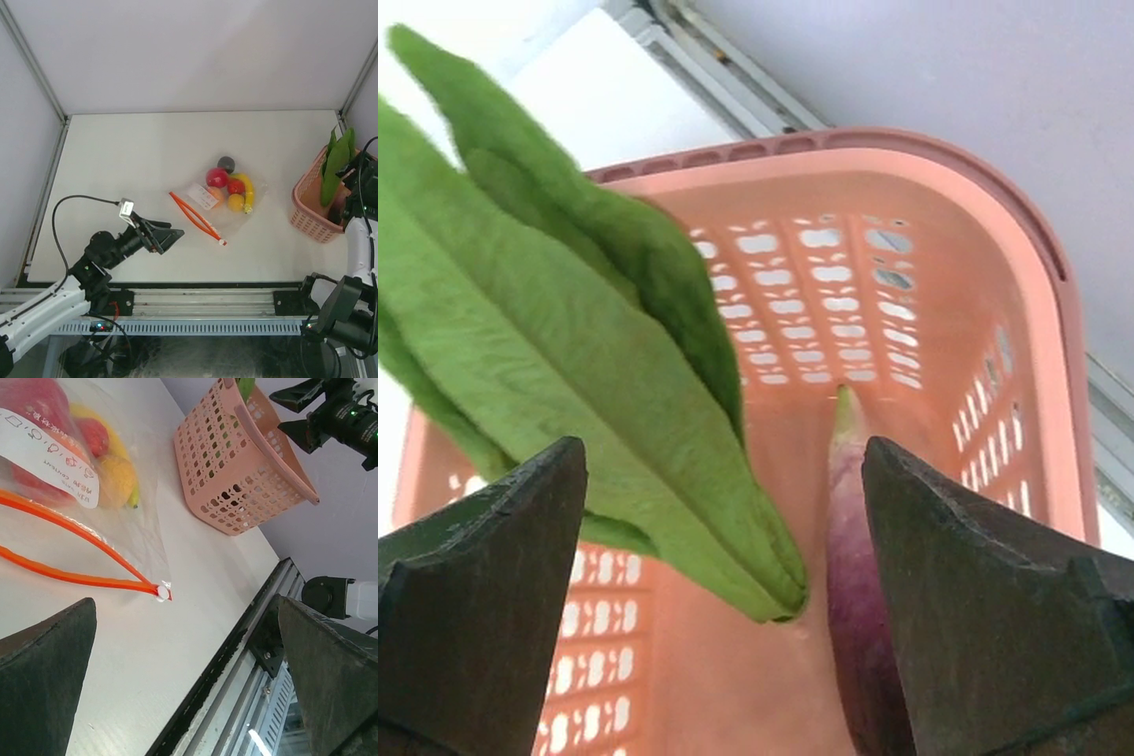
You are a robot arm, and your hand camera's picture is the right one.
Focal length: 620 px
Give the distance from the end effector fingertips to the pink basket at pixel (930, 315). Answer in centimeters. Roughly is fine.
Around 11cm
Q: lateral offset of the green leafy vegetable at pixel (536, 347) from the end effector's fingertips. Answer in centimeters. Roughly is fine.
5cm left
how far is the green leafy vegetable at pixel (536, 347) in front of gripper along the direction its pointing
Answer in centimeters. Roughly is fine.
Around 4cm
